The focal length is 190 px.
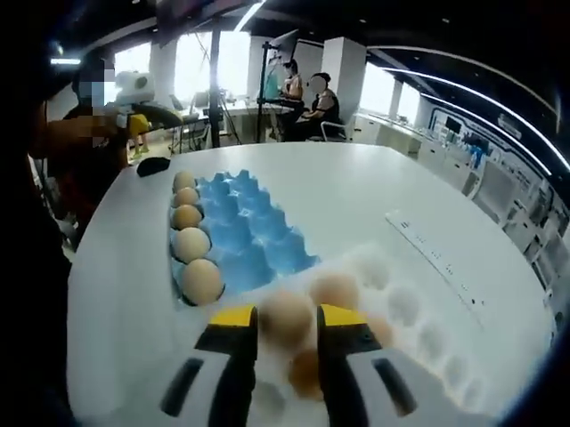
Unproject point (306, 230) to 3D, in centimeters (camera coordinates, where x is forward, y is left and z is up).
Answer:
(26.6, -2.7, -1.7)

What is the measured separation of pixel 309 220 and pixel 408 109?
23.855 ft

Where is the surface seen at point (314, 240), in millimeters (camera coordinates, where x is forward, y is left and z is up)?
(252, -36, -30)

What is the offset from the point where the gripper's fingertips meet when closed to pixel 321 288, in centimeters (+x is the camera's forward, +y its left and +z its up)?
(2.3, -1.7, -0.4)

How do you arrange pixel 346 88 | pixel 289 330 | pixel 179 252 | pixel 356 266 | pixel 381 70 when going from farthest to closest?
pixel 381 70 > pixel 346 88 > pixel 356 266 > pixel 179 252 > pixel 289 330

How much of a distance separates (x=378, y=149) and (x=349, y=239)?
27.90 inches

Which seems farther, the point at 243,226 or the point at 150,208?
the point at 150,208

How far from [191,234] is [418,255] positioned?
1.030 feet

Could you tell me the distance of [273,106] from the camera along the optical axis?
1722 millimetres

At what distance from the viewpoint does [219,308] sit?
0.434 ft

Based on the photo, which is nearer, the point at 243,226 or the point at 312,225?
the point at 243,226

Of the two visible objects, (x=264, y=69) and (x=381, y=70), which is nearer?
(x=264, y=69)

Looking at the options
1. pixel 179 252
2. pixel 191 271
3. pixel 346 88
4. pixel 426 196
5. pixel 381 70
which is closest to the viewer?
pixel 191 271

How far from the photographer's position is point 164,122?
0.253 meters

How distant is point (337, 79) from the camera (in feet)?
9.899

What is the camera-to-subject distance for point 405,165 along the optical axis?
640mm

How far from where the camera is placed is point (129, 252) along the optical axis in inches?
7.45

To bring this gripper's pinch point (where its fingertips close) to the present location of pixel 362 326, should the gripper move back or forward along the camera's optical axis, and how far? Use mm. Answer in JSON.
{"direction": "back", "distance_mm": 53}

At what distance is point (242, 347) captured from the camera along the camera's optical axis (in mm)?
68

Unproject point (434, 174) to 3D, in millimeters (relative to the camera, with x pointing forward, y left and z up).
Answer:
(641, -661, 200)

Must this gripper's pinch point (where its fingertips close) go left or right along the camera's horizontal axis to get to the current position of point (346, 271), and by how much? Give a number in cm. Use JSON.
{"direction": "right", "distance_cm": 4.8}

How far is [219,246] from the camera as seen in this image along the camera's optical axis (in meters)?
0.180

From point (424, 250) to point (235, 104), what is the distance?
2.585m

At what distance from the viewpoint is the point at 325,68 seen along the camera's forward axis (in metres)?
3.133

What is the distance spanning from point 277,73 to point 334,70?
2.746 m

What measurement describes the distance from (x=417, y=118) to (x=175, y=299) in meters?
7.811

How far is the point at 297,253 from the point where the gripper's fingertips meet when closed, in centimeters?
7.8
